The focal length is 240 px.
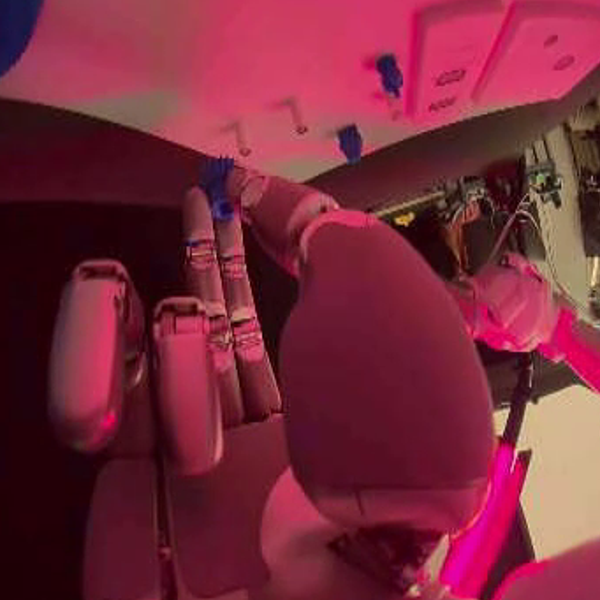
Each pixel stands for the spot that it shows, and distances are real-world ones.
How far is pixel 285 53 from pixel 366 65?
0.056 meters

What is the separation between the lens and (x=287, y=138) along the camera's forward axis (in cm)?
18.4

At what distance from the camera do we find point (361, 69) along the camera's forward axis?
0.119 m

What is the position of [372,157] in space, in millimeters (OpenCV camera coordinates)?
(95, -146, 277)

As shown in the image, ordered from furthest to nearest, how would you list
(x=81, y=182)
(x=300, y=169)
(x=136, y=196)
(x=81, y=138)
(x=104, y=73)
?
(x=300, y=169) → (x=136, y=196) → (x=81, y=182) → (x=81, y=138) → (x=104, y=73)

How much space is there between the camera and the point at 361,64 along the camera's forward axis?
0.114 meters

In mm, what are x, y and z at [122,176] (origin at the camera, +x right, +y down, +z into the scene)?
(-142, -78, 147)

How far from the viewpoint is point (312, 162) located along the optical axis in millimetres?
251

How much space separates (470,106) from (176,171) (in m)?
0.289

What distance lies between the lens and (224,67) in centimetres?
9.3

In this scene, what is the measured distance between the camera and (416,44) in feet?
0.328

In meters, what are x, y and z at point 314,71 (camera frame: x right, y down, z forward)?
(0.010, -0.107, 0.114)

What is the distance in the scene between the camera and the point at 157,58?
0.072 m

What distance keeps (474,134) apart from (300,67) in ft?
0.959

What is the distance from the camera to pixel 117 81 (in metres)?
0.071

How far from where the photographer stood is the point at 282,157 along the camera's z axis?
0.216 m

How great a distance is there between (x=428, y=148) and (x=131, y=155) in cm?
34.8

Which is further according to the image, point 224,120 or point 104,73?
point 224,120

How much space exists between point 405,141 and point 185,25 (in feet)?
0.863

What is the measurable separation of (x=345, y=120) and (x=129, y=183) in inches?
7.57

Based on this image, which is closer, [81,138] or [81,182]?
[81,138]

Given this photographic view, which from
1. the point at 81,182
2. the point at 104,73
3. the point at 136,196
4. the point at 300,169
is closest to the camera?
the point at 104,73
